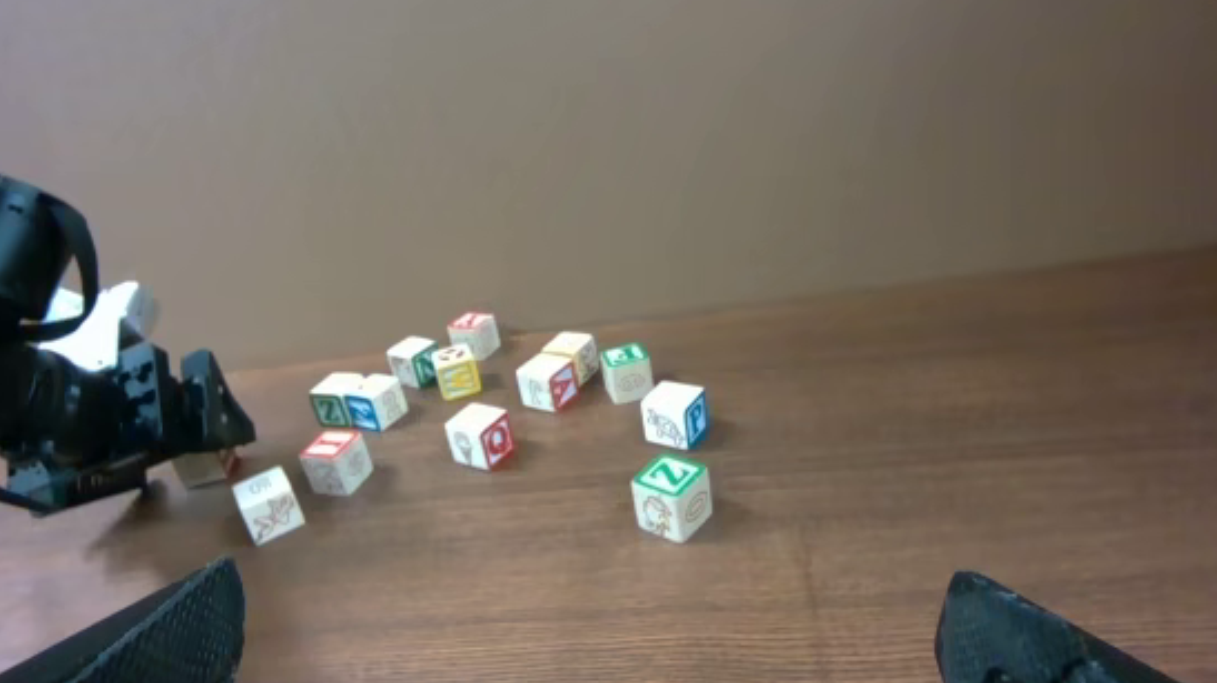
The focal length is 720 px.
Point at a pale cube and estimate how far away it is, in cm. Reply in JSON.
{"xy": [477, 430], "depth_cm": 45.6}
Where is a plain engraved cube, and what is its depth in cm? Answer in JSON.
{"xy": [670, 483], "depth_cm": 37.2}
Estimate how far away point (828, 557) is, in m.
0.348
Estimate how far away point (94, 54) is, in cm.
56.3
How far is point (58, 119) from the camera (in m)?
0.588
